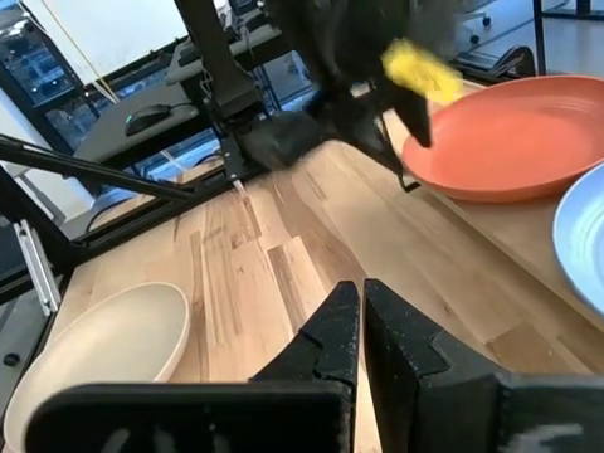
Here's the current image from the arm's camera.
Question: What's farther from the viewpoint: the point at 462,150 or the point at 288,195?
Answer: point at 288,195

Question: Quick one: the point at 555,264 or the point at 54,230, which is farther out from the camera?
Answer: point at 54,230

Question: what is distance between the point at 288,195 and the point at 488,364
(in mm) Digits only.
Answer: 542

